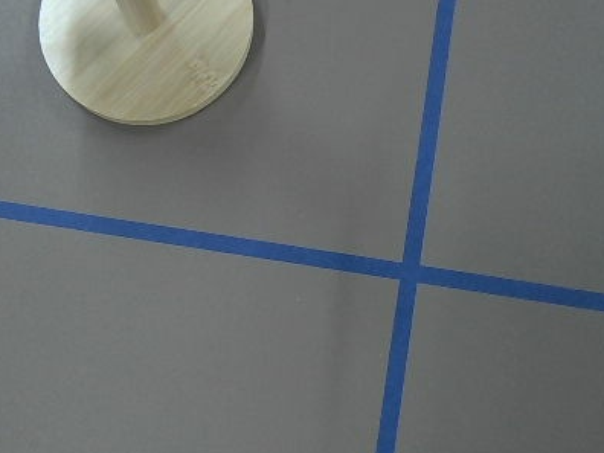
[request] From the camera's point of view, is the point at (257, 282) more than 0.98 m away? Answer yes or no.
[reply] no
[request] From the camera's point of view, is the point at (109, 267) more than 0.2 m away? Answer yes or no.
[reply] yes
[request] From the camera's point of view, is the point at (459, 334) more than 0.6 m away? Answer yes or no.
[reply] no
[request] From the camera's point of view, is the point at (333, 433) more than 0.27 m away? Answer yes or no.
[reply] yes
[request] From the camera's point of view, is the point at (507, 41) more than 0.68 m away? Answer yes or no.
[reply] no
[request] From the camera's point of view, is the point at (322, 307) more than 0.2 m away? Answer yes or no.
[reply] yes
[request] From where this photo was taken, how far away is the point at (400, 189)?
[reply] approximately 0.412 m
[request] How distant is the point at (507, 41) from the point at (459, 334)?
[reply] approximately 0.174 m
